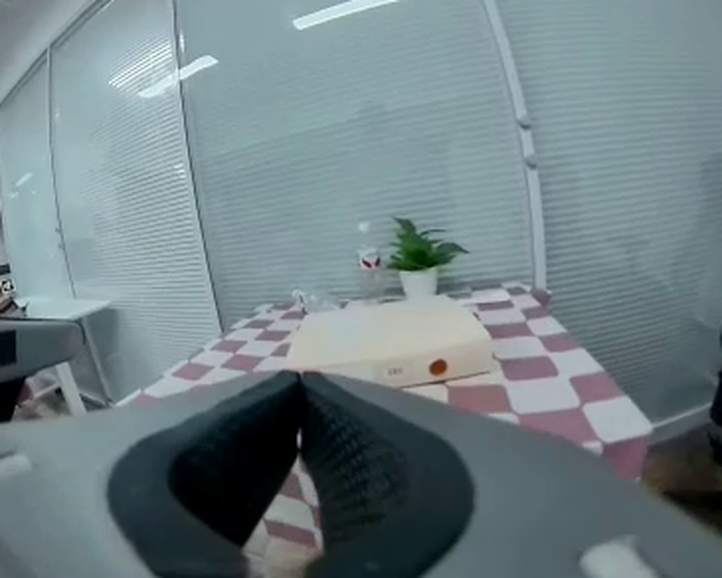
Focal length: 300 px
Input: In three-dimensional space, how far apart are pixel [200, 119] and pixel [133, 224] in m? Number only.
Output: 0.571
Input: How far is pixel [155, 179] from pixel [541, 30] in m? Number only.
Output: 1.421
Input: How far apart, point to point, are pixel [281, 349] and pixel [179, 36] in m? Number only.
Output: 1.201
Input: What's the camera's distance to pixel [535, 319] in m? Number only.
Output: 0.606
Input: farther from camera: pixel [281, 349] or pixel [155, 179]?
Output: pixel [155, 179]
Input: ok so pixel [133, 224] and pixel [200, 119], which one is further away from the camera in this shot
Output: pixel [133, 224]
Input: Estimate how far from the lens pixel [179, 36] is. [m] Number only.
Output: 0.739
